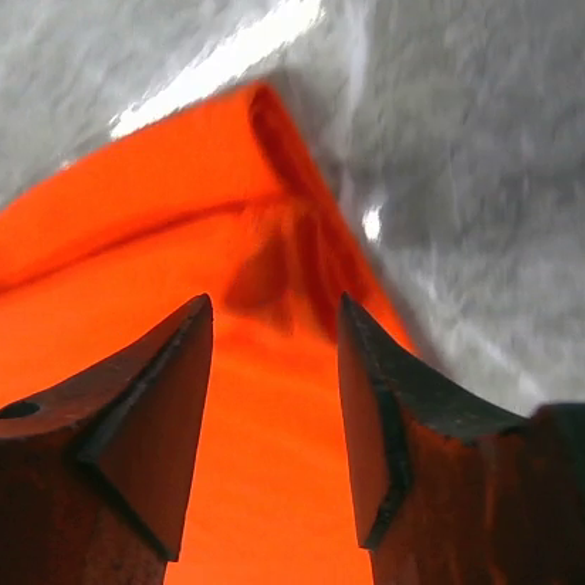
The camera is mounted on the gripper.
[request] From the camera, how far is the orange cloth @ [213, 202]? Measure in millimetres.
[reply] Maybe 174 mm.
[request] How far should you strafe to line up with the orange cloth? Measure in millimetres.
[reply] Maybe 20 mm to the left.
